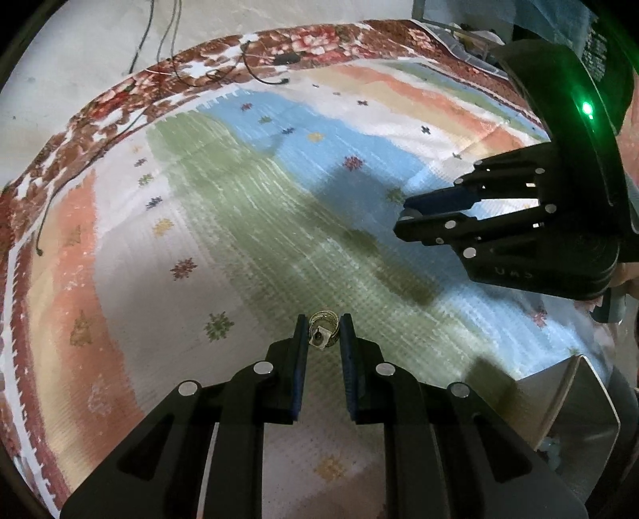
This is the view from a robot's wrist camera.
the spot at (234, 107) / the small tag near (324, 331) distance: 388 mm
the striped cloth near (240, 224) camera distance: 199 mm
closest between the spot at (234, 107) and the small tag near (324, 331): the small tag near (324, 331)
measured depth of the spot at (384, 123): 285 mm
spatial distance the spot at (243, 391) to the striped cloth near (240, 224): 161 mm
